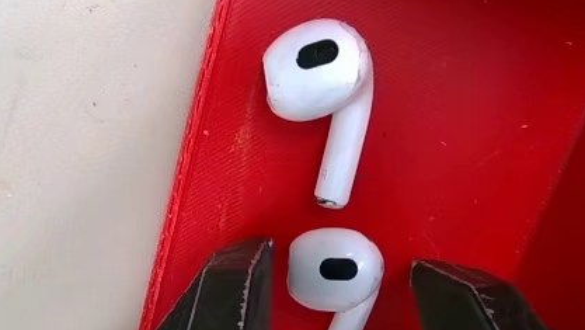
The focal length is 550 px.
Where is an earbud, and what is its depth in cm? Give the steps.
Pixel: (319, 69)
Edges: (311, 22), (337, 207)
Apparent size = √((337 − 311)² + (207 − 22)²) = 187 px
Physical size ≈ 2.9 cm
Distance = focal length × physical size / apparent size = 550 × 2.9 / 187 = 8.5 cm
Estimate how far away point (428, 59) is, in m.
0.093
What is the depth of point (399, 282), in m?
0.107
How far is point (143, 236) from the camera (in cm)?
9.8
